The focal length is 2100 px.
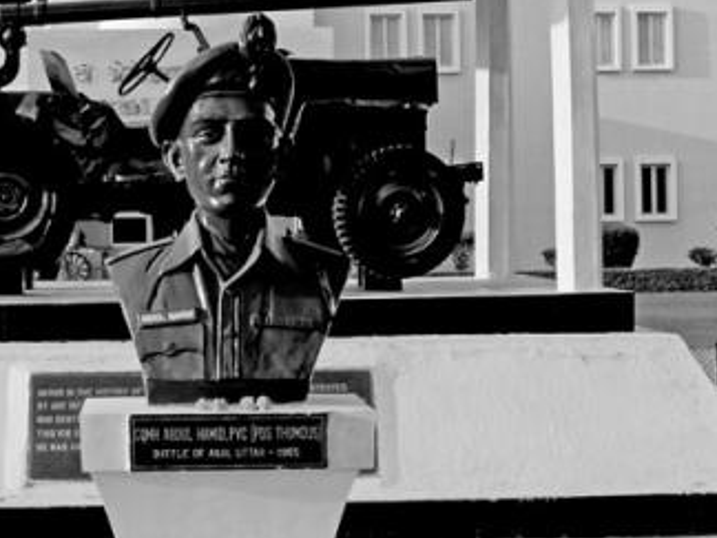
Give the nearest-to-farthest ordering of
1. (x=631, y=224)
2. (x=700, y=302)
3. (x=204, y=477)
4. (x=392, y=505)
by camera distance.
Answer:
(x=204, y=477) < (x=392, y=505) < (x=700, y=302) < (x=631, y=224)

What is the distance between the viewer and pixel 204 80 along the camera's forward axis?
8484 mm

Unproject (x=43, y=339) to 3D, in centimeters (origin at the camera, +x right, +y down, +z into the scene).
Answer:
(-204, 46, 1350)

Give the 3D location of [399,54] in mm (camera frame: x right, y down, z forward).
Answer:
(862, -4502, 43994)

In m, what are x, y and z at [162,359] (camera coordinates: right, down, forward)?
(-0.80, 0.37, 8.56)

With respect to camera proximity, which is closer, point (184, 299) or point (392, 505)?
point (184, 299)

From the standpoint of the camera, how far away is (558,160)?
14334 millimetres

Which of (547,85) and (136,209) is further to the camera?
(547,85)

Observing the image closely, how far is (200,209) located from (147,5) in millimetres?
7607

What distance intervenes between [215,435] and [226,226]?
894mm

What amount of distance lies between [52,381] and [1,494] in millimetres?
801

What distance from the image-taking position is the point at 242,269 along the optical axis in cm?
851

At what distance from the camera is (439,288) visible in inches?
603

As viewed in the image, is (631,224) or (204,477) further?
(631,224)

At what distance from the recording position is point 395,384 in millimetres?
13374

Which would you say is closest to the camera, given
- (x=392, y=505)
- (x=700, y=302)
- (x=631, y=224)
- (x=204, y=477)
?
(x=204, y=477)

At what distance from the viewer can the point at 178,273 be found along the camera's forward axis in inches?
339

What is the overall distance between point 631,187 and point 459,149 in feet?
15.1

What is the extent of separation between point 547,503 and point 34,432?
10.4 ft

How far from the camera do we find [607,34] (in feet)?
154

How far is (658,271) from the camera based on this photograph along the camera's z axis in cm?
4286

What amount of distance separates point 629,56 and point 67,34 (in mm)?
14499

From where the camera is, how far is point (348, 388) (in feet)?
43.3
